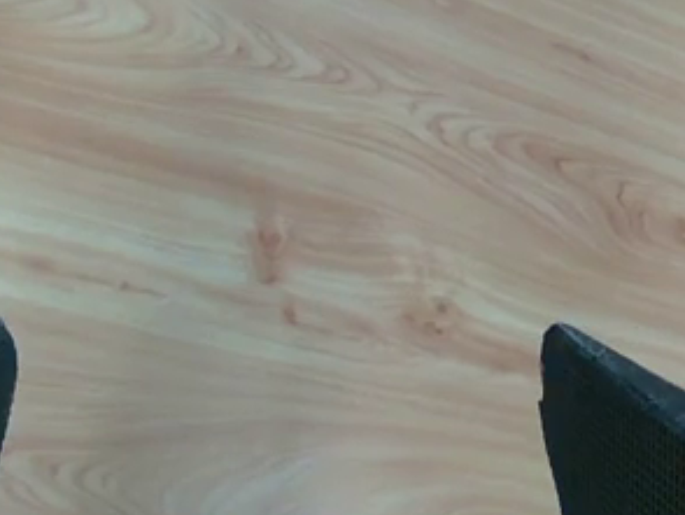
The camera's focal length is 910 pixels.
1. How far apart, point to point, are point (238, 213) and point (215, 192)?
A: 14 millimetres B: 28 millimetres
A
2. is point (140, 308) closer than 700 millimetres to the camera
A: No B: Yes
B
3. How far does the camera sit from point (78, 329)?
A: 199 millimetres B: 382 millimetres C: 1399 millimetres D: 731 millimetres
B
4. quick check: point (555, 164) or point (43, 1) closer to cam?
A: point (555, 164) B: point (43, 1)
B
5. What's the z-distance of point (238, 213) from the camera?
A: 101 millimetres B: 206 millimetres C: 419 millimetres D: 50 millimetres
C
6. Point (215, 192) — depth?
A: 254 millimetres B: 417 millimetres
B
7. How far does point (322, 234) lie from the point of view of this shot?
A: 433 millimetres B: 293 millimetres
A
